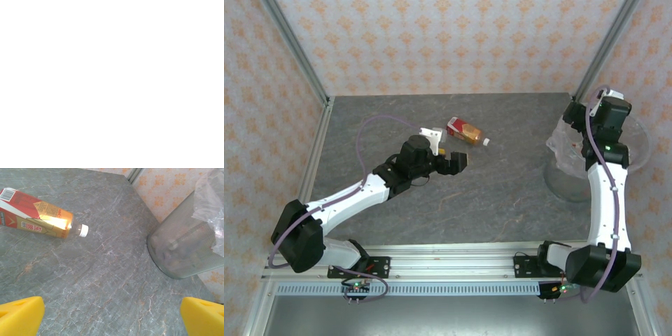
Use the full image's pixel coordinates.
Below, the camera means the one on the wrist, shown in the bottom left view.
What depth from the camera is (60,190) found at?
42.5 cm

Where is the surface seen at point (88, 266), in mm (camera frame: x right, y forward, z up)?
(-53, 342, -35)

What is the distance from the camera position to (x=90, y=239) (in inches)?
15.21

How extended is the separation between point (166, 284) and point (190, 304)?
0.395 meters

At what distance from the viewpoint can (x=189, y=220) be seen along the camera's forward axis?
0.376 m

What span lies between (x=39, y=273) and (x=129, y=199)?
0.492 m

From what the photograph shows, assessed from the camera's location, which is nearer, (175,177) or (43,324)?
(43,324)

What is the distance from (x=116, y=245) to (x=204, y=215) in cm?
23.5

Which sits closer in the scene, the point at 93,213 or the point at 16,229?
the point at 16,229

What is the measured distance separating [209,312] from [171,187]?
2.215ft

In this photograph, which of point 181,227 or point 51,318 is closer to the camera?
point 51,318

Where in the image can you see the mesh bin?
[178, 248]

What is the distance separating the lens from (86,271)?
332mm

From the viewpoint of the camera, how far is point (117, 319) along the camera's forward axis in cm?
30.9

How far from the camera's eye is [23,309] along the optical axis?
0.245 ft

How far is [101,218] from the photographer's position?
0.453 m

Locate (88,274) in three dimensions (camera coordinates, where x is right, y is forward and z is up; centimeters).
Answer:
(-5.2, 33.1, -5.3)

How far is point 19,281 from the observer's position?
254 mm
